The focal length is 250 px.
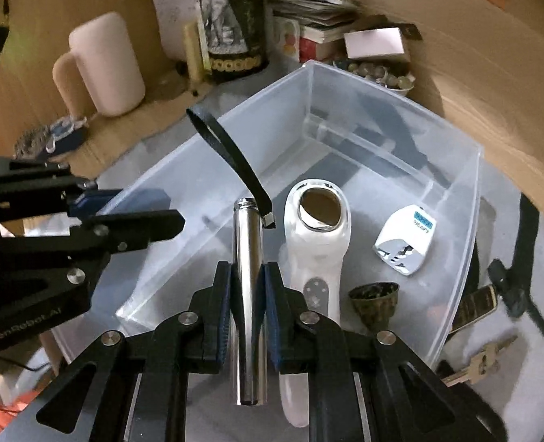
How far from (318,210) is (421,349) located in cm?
12.4

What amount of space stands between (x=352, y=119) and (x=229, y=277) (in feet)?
0.57

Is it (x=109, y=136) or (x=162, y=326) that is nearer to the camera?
(x=162, y=326)

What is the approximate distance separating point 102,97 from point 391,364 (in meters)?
0.40

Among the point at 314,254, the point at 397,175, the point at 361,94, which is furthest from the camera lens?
the point at 397,175

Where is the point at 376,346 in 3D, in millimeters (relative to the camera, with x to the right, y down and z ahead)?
(34, 40, 68)

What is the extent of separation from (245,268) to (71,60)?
33.0 cm

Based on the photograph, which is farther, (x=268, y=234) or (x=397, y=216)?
(x=268, y=234)

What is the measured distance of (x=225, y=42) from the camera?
0.22m

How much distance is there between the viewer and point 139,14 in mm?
243

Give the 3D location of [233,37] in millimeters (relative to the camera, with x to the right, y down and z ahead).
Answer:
(-36, -195, 212)

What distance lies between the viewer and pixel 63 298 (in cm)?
5.9

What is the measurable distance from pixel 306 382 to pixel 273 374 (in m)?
0.02

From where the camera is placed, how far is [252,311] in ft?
0.35

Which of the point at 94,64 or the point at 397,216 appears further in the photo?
the point at 94,64

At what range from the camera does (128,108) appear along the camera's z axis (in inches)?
11.53

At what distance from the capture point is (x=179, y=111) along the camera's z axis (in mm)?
293

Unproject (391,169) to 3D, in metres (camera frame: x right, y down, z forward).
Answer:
(0.111, -0.045, 0.208)

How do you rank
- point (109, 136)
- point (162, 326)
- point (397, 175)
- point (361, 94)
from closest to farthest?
point (162, 326) → point (361, 94) → point (397, 175) → point (109, 136)

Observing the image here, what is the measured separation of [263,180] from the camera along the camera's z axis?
210 millimetres

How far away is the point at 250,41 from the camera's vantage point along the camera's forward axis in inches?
8.75

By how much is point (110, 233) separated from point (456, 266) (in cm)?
24.0

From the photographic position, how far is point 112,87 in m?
0.25
